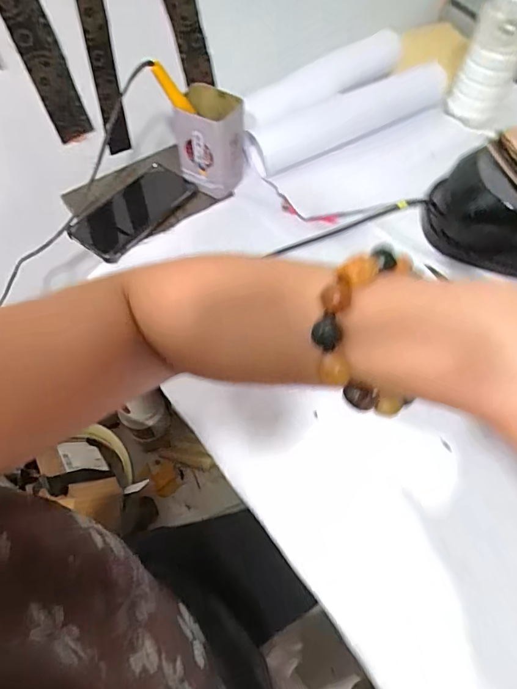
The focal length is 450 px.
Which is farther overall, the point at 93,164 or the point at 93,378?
the point at 93,164

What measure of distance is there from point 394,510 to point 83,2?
24.09 inches

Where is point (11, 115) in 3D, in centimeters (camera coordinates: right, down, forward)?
(-28.2, -26.2, 51.7)

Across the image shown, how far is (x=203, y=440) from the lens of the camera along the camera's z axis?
47.0 cm

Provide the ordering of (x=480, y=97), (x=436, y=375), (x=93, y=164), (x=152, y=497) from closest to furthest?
(x=436, y=375), (x=93, y=164), (x=480, y=97), (x=152, y=497)

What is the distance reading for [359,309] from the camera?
190 mm

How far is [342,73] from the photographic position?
661 mm

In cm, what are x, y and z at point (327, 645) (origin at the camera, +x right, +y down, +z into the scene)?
(14.5, 63.5, 95.2)

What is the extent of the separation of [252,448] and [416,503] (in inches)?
6.66

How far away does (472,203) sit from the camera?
550 millimetres

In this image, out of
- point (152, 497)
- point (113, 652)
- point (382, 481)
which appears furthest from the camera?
point (152, 497)

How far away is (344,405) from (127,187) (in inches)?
16.04

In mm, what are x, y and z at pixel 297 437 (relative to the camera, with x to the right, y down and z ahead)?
(41, 95, 464)

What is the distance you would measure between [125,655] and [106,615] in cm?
2.5

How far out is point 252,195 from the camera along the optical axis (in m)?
0.609

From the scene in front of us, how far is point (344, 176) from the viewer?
0.663m

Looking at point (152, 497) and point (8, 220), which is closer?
point (8, 220)

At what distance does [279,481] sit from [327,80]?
0.563 meters

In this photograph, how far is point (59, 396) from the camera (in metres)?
0.263

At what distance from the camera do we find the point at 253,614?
56.8 cm

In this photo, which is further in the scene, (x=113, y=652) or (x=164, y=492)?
(x=164, y=492)

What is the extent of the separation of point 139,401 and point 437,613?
0.762 meters

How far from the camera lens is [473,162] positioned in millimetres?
534
